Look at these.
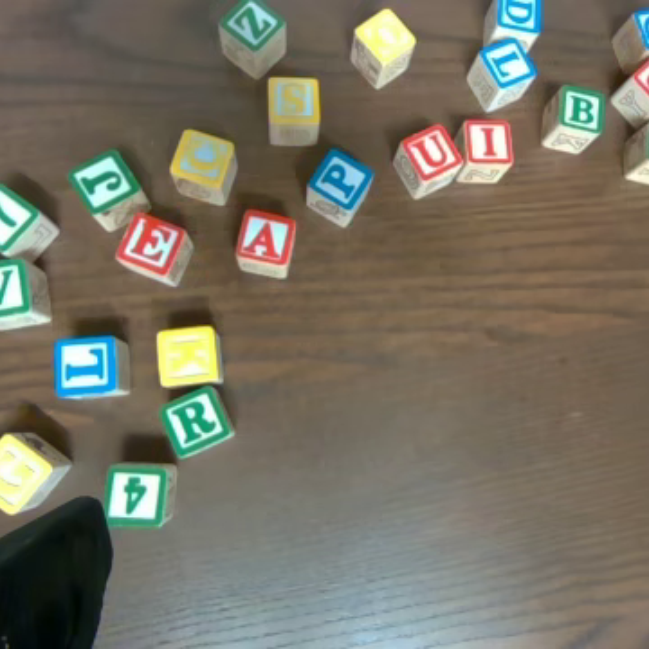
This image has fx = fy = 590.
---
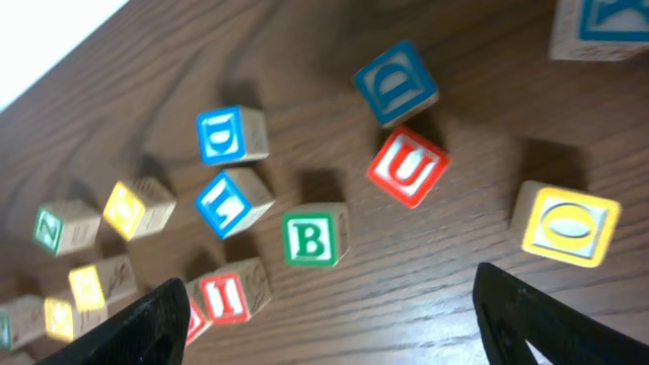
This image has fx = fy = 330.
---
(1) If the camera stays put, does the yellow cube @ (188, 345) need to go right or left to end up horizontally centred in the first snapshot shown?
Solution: right
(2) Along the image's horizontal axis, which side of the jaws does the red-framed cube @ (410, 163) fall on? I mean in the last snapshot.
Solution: right
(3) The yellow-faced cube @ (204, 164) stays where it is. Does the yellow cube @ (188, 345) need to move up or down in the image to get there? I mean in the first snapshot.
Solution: up
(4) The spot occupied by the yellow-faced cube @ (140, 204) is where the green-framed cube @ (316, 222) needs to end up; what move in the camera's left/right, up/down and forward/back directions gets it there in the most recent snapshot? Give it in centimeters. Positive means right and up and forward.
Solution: [-12, 1, 4]
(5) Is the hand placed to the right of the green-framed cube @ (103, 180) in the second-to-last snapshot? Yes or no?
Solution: Yes
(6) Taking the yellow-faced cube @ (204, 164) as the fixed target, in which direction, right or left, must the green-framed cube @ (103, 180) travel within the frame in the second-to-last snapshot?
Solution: right
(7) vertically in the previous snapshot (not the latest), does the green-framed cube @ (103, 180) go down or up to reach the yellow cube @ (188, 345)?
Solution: down
